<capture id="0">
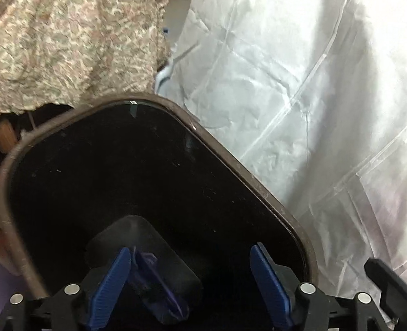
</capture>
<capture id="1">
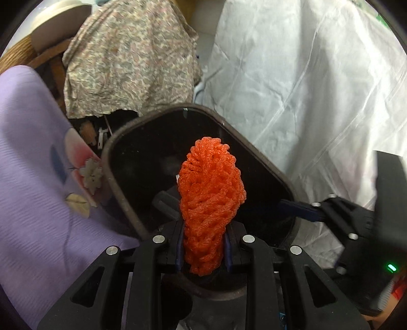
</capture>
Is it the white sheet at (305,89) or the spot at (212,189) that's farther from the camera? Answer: The white sheet at (305,89).
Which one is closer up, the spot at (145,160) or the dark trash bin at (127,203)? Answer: The dark trash bin at (127,203).
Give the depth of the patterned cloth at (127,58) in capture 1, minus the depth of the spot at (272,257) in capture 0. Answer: 8.2 inches.
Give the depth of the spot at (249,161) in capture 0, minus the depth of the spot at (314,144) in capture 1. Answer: 4.7 inches.
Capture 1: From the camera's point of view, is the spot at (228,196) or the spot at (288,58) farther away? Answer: The spot at (288,58).
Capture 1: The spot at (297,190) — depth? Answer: Approximately 13.4 inches.
